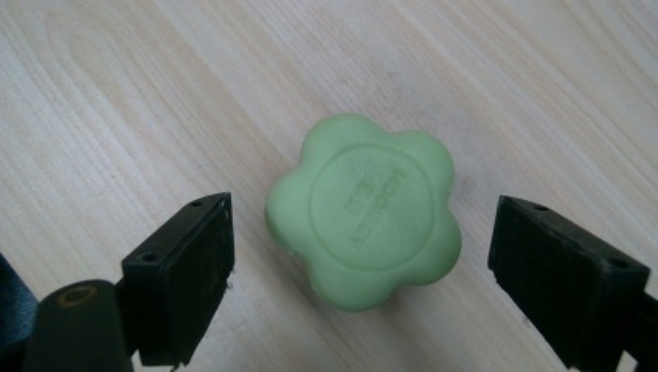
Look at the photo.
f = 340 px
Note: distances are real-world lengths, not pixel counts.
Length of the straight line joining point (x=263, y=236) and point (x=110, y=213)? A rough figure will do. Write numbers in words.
Six centimetres.

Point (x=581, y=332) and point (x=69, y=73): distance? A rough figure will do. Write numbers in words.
Nineteen centimetres.

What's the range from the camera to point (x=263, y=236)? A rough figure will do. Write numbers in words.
Fourteen centimetres.

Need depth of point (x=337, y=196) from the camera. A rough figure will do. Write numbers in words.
Ten centimetres.

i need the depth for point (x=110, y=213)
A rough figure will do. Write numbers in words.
Thirteen centimetres.

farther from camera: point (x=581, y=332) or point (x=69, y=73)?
Point (x=69, y=73).

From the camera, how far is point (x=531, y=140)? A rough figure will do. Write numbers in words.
Fifteen centimetres.

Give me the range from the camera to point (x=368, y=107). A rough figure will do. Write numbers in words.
Fourteen centimetres.

